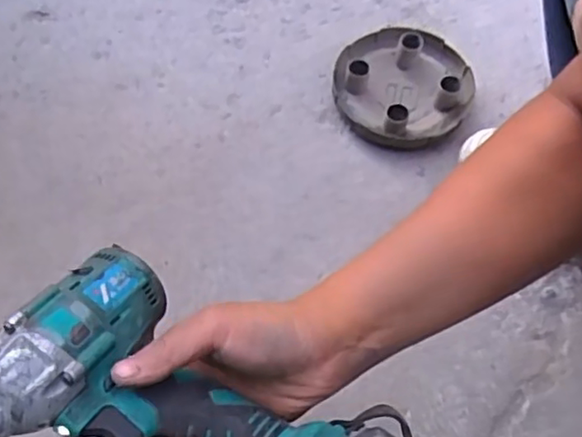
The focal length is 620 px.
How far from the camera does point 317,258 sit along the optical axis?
24.97 inches

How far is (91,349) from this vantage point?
310 mm

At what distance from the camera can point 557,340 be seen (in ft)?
1.967

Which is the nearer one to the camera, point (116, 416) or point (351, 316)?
point (116, 416)

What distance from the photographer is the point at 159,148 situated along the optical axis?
2.304ft

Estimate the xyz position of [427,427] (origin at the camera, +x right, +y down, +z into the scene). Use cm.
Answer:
(12.1, 18.7, 55.3)

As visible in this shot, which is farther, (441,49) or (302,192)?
(441,49)

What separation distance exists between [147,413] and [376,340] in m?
0.136

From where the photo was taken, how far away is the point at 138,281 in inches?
13.75

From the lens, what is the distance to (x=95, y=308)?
1.060 feet

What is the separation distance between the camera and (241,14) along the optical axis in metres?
0.783

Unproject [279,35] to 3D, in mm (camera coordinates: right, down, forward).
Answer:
(-16, -222, 765)

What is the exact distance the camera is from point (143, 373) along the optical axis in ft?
1.019

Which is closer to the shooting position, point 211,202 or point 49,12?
point 211,202

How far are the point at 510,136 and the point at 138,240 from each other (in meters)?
0.404

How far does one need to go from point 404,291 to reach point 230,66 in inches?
18.33

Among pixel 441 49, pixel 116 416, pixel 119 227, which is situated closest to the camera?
pixel 116 416

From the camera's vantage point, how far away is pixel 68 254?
2.070 ft

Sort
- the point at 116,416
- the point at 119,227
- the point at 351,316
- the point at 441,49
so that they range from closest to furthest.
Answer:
the point at 116,416 → the point at 351,316 → the point at 119,227 → the point at 441,49

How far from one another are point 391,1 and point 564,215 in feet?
1.679

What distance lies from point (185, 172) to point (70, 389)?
416mm

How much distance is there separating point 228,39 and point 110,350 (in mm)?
524

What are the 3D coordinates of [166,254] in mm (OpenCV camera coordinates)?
(-130, 37, 633)
